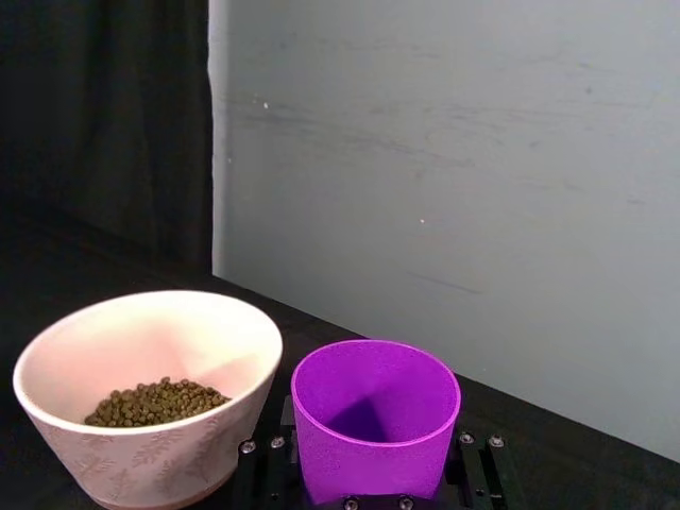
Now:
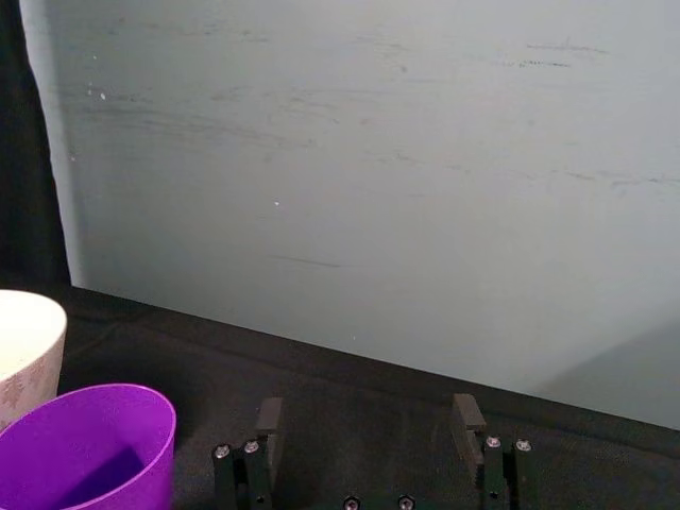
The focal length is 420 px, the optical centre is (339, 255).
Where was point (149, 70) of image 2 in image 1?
[312, 82]
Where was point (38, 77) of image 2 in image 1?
[213, 86]
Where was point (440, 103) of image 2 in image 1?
[629, 129]
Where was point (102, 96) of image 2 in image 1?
[265, 105]
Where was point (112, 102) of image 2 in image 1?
[273, 111]
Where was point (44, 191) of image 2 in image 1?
[203, 189]
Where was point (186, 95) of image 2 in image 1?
[345, 107]
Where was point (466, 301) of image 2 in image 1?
[628, 351]
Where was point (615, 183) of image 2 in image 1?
out of view
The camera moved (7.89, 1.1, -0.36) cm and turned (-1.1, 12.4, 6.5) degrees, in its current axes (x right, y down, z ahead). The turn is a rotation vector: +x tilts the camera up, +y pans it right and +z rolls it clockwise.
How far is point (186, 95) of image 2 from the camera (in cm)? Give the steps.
Same point in image 1: (345, 107)
Lens distortion: small
Corrected for the turn = (345, 107) rotated by (1.1, -12.4, -6.5) degrees = (235, 100)
Shift in x = 235 - 186 = 49 px
Pixels from centre = 235 - 339 = -104 px
Depth = (focal length × move right - pixels from centre × move ahead) / shift = (420 × 7.89 - (-104) × (-0.36)) / 49 = (3313.8 - 37.44) / 49 = 3276.36 / 49 = 66.9 cm
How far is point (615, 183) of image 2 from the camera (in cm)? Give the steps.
Same point in image 1: out of view, so can't triangulate
Depth by eye ≈ 54.0 cm
